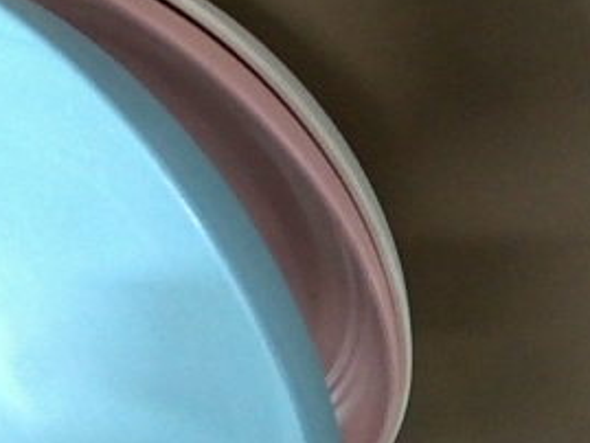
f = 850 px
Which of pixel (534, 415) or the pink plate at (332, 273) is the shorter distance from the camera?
Measured from the camera, the closer of pixel (534, 415) and the pink plate at (332, 273) is the pink plate at (332, 273).
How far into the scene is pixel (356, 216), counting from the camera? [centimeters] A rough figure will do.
The camera is separated from pixel (356, 216) by 17 cm.
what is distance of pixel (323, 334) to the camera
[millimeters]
Measured from the camera, pixel (323, 334) is 187 mm away.
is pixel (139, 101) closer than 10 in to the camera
Yes
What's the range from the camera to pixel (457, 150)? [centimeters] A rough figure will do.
Along the camera's viewing axis, pixel (457, 150) is 20 cm out.
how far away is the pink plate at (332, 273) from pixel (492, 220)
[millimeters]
The segment joining pixel (492, 220) and the pink plate at (332, 273) has a length of 52 mm.
